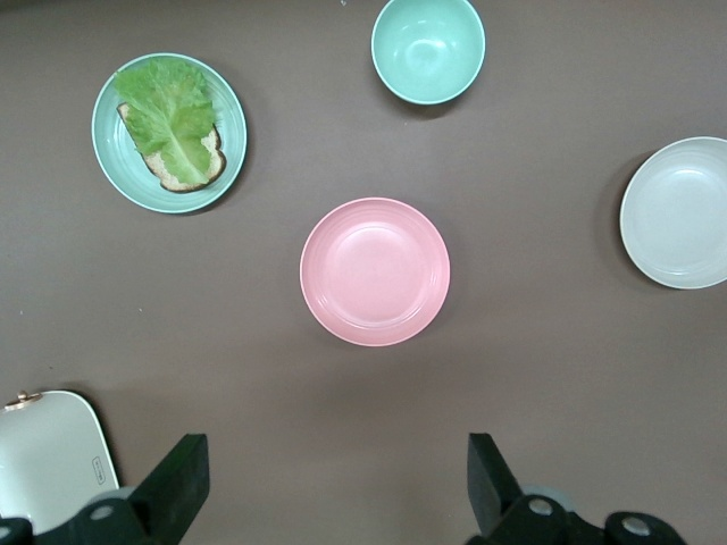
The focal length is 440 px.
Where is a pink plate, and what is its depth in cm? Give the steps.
Pixel: (375, 261)
Edges: (300, 271), (449, 271)
Apparent size = 449 - 300 = 149 px
Real size ≈ 19.7 cm
Distance from the camera = focal length × real size / apparent size = 440 × 19.7 / 149 = 58.2 cm
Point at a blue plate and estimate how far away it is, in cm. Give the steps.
Pixel: (427, 42)
Edges: (372, 52), (484, 52)
Apparent size = 484 - 372 = 112 px
Real size ≈ 13.5 cm
Distance from the camera = focal length × real size / apparent size = 440 × 13.5 / 112 = 53.0 cm
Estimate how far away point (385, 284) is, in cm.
59.7
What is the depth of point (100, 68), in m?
0.572
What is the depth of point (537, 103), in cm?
57.2
